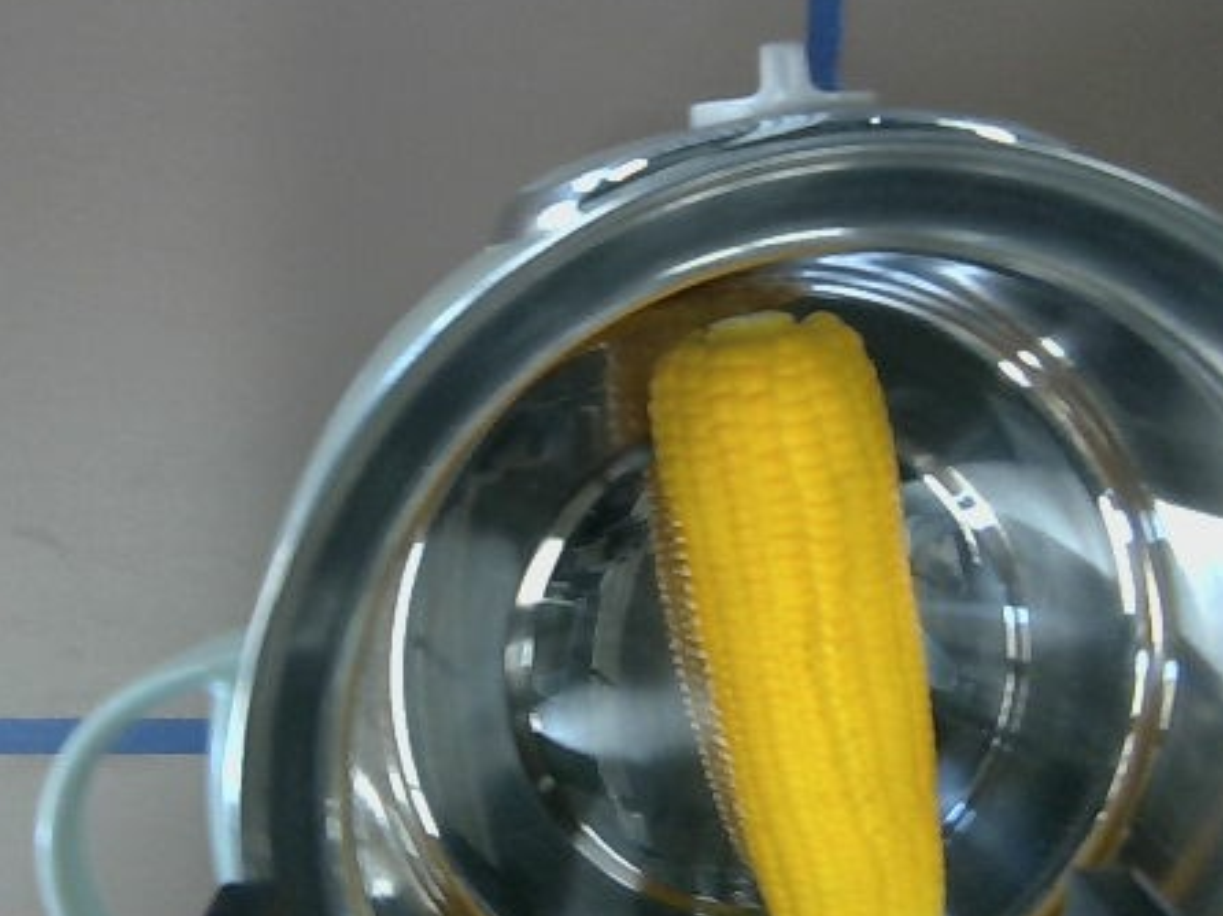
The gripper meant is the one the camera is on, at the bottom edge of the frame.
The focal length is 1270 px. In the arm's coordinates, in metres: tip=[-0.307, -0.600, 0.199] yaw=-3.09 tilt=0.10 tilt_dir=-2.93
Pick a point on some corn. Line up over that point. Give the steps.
Corn: at (782, 538)
Where the gripper would land: (557, 622)
Error right in the picture ≈ 0.042 m
Error up in the picture ≈ 0.030 m
Picture right, in the arm's axes = (cos(yaw), sin(yaw)) = (cos(-3.09), sin(-3.09)) = (-0.999, -0.052)
Picture up, in the arm's axes = (-sin(yaw), cos(yaw)) = (0.052, -0.999)
Move = error right × picture right + error up × picture up = 0.042 × (-0.999, -0.052) + 0.030 × (0.052, -0.999) = (-0.040, -0.032) m
New position = tip + move = (-0.307, -0.600) + (-0.040, -0.032) = (-0.347, -0.632) m
Distance to move = √((-0.040)² + (-0.032)²) = 0.051 m
Lined up already (within 0.02 m)? 0.051 ≥ 0.02, so no
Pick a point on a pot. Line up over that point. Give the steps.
Pot: at (1172, 484)
Where the gripper would land: (557, 622)
Error right in the picture ≈ 0.130 m
Error up in the picture ≈ 0.038 m
Picture right, in the arm's axes = (cos(yaw), sin(yaw)) = (cos(-3.09), sin(-3.09)) = (-0.999, -0.052)
Picture up, in the arm's axes = (-sin(yaw), cos(yaw)) = (0.052, -0.999)
Move = error right × picture right + error up × picture up = 0.130 × (-0.999, -0.052) + 0.038 × (0.052, -0.999) = (-0.128, -0.045) m
New position = tip + move = (-0.307, -0.600) + (-0.128, -0.045) = (-0.435, -0.645) m
Distance to move = √((-0.128)² + (-0.045)²) = 0.136 m
Lined up already (within 0.02 m)? 0.136 ≥ 0.02, so no
